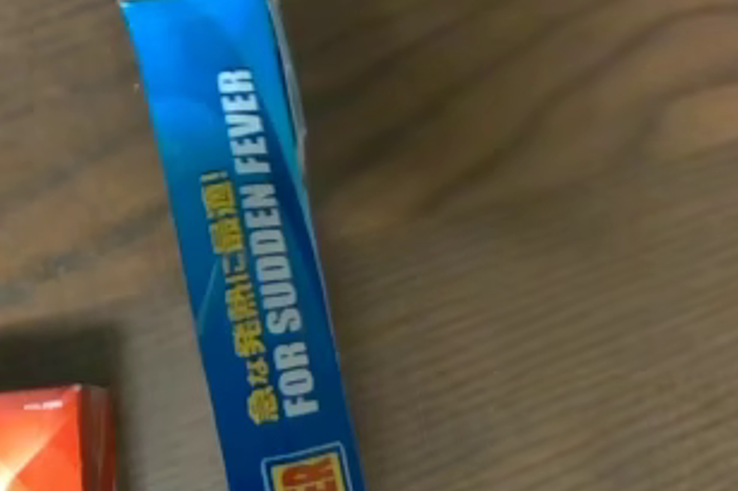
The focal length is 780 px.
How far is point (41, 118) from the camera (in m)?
0.230
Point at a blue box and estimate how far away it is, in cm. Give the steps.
Position in the image: (221, 89)
Opposite edges: (211, 397), (338, 371)
Span in pixels = sqrt((338 - 211)^2 + (397 - 371)^2) = 130 px
Actual span: about 2.1 cm
Depth = focal length * actual span / span in pixels = 780 * 2.1 / 130 = 12.6 cm
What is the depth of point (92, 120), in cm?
23.1
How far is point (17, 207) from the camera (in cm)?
22.8
